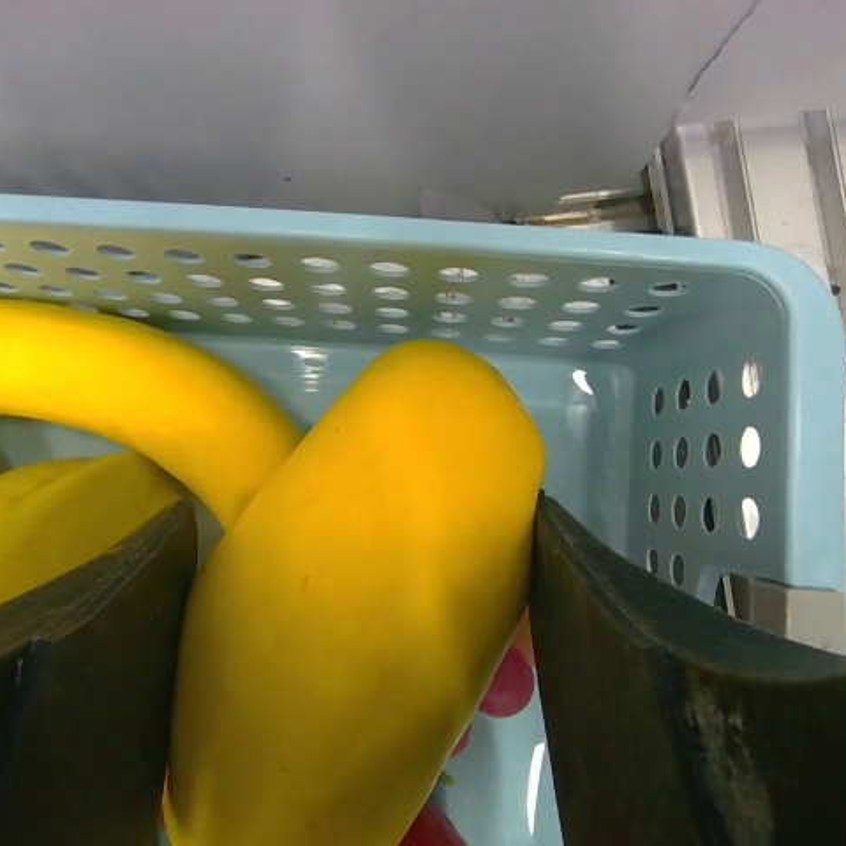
Q1. If I'm looking into the lens and want the curved banana at pixel (57,378) moved next to the yellow fruit at pixel (356,531), do I move it to my right or left?
A1. Left.

Q2. Suppose a leash fixed at the camera lets a toy go as far as the curved banana at pixel (57,378) at most. Could the toy get to the yellow fruit at pixel (356,531)?
A2. Yes.

Q3. Which is nearer to bumping into the bottom border of the picture: the curved banana at pixel (57,378) or the yellow fruit at pixel (356,531)?
A3. The yellow fruit.

Q4. Were the yellow fruit at pixel (356,531) swapped with the curved banana at pixel (57,378), would the yellow fruit at pixel (356,531) move toward the left side of the frame?
A4. Yes.

Q5. Suppose scene points in front of the lens get negative z values. Which object's z is the maximum of the two, the curved banana at pixel (57,378) or the yellow fruit at pixel (356,531)?
A5. The yellow fruit.

